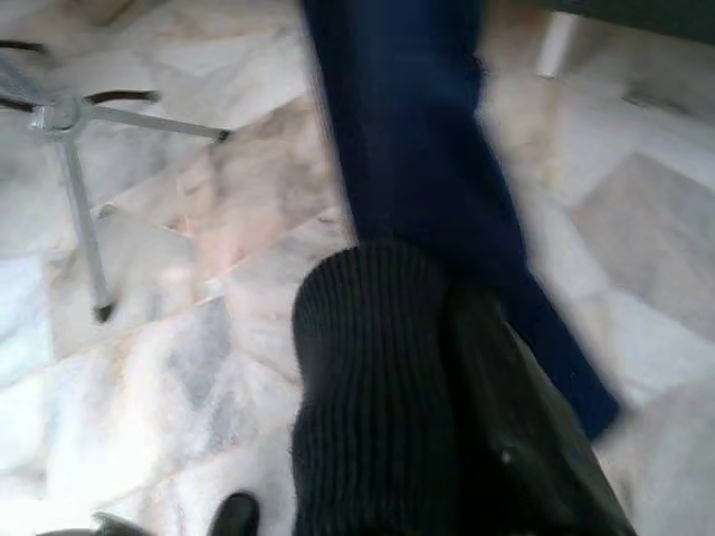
Relative to the camera, is the point at (86, 219) farther off than the point at (40, 265)? Return a boolean.
False
Looking at this photo, is the point at (693, 437) or the point at (164, 335) farther from where the picture was taken?
The point at (164, 335)
distance from camera to the point at (279, 132)? (in meters)
1.00 m
How far back from the lens is the point at (1, 198)? (in meters)
1.05 m
